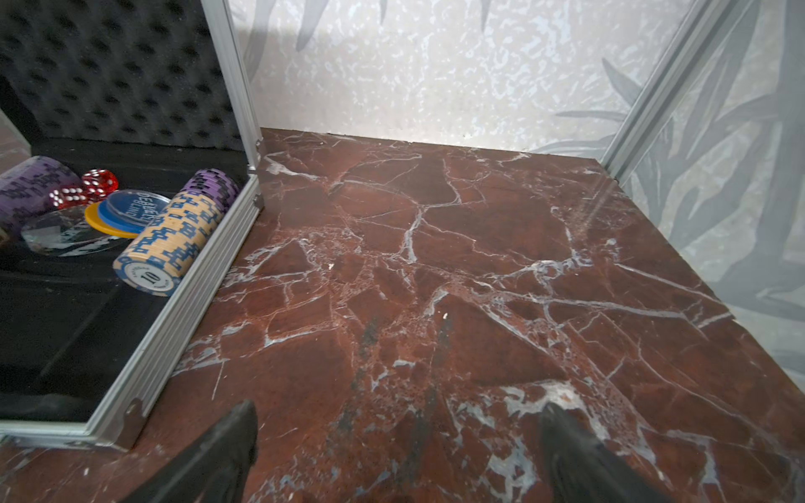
Aligning the claw with the case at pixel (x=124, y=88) in the tool frame takes 22.7 cm left and 9.8 cm up.
Along the tool axis, the case sits beyond the tool tip by 20.4 cm.
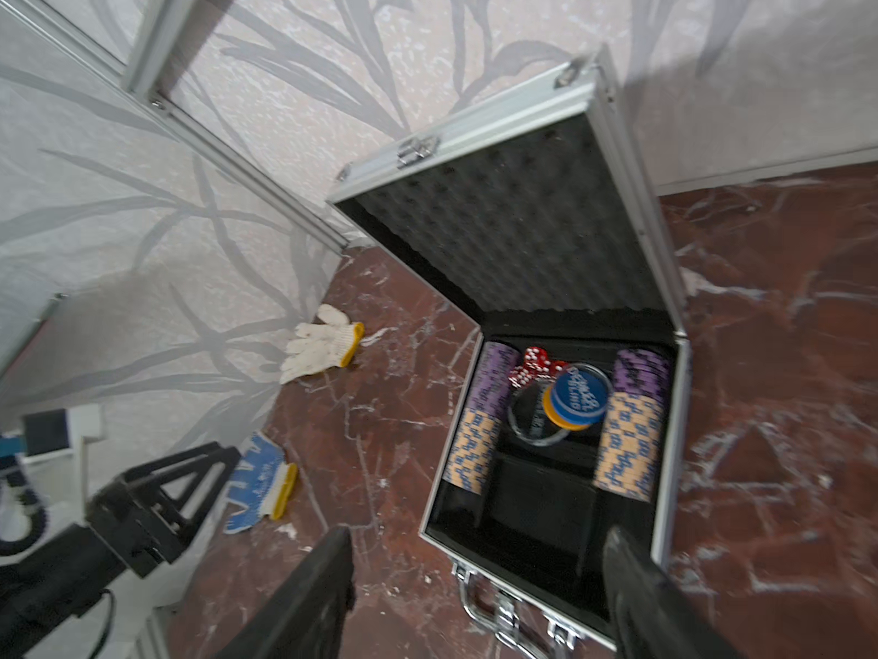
Aligning the claw with the latch at pixel (x=416, y=149) in the tool frame takes 3.2 cm left and 8.0 cm up.
Along the tool axis, the latch at pixel (x=416, y=149) sits beyond the tool tip by 16.1 cm.
